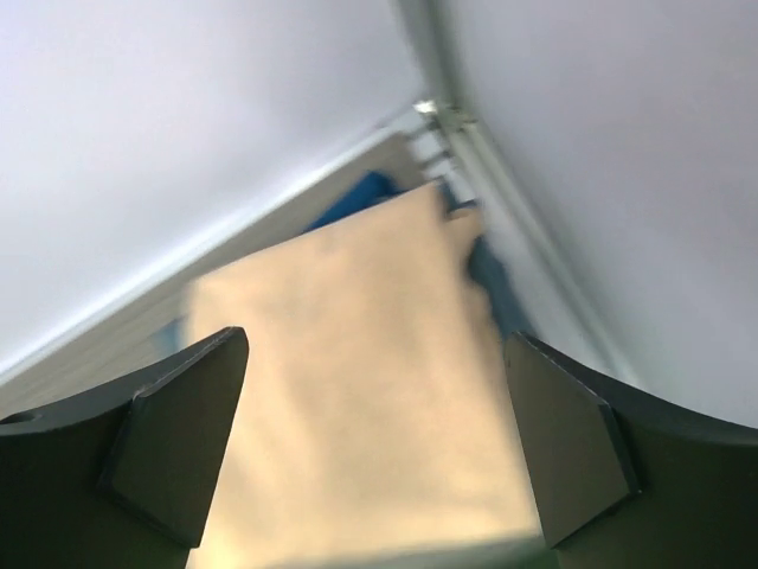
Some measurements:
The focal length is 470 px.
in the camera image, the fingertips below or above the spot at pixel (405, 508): above
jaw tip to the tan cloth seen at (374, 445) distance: 0.155 m
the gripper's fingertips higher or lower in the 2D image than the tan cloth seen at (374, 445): higher
